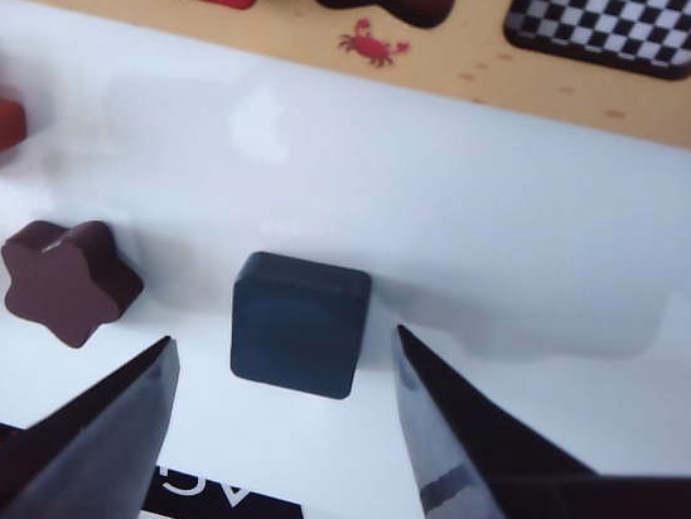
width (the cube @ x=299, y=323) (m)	0.032
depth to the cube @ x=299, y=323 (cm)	13.7
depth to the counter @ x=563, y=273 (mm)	131
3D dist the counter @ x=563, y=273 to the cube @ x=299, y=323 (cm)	6.2
